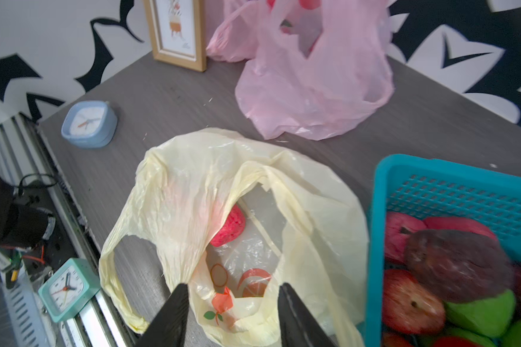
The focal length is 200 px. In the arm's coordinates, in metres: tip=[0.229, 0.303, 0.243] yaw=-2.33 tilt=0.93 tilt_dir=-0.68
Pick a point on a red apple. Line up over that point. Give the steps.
Red apple: at (412, 309)
Spot straight below the gripper: (257, 286)
Error right in the picture ≈ 0.171 m
Error up in the picture ≈ -0.020 m
Picture right, in the arm's axes = (cos(yaw), sin(yaw)) = (cos(-2.33), sin(-2.33)) = (-0.688, -0.725)
Picture up, in the arm's axes = (-sin(yaw), cos(yaw)) = (0.725, -0.688)
Move = error right × picture right + error up × picture up = 0.171 × (-0.688, -0.725) + (-0.020) × (0.725, -0.688) = (-0.132, -0.110) m
Goal = tip + move = (0.229, 0.303) + (-0.132, -0.110) = (0.097, 0.193) m
Distance to move = √((-0.132)² + (-0.110)²) = 0.172 m
Lined up already (within 0.02 m)? 0.172 ≥ 0.02, so no
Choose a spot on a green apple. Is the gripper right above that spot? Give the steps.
Green apple: at (452, 331)
Spot straight below the gripper: (257, 286)
Error right in the picture ≈ 0.206 m
Error up in the picture ≈ -0.038 m
Picture right, in the arm's axes = (cos(yaw), sin(yaw)) = (cos(-2.33), sin(-2.33)) = (-0.688, -0.725)
Picture up, in the arm's axes = (-sin(yaw), cos(yaw)) = (0.725, -0.688)
Move = error right × picture right + error up × picture up = 0.206 × (-0.688, -0.725) + (-0.038) × (0.725, -0.688) = (-0.169, -0.123) m
Goal = tip + move = (0.229, 0.303) + (-0.169, -0.123) = (0.060, 0.180) m
Distance to move = √((-0.169)² + (-0.123)²) = 0.209 m
Lined up (within 0.02 m)? 0.209 ≥ 0.02, so no
